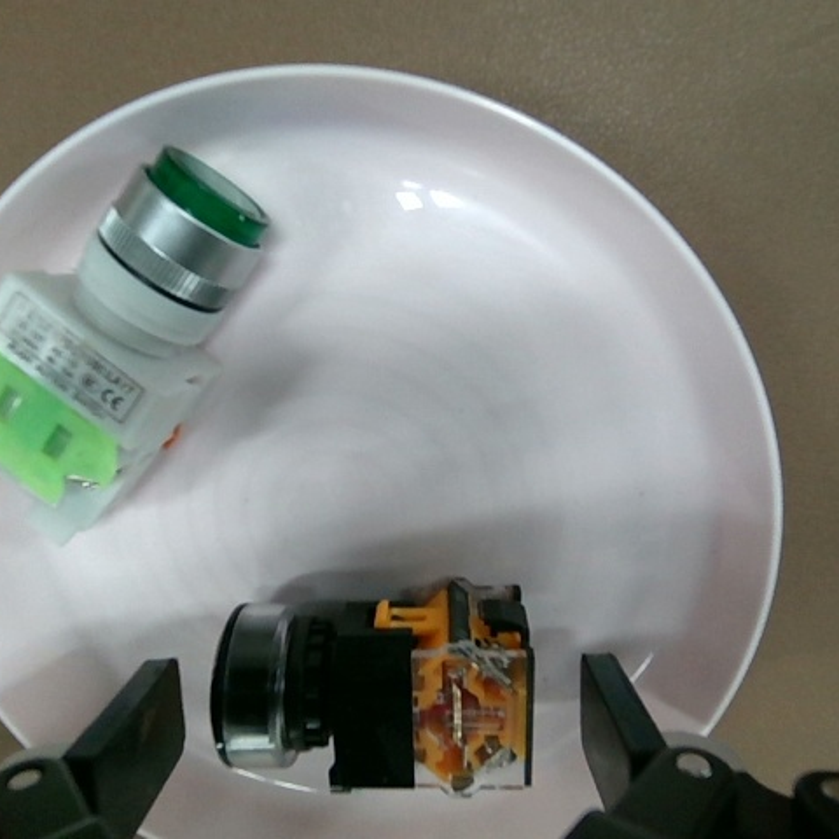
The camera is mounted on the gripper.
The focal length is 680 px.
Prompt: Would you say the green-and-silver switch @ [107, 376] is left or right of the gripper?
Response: That's left.

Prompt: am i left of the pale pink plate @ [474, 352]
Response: Yes.

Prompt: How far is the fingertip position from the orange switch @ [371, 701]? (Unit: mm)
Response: roughly 25 mm

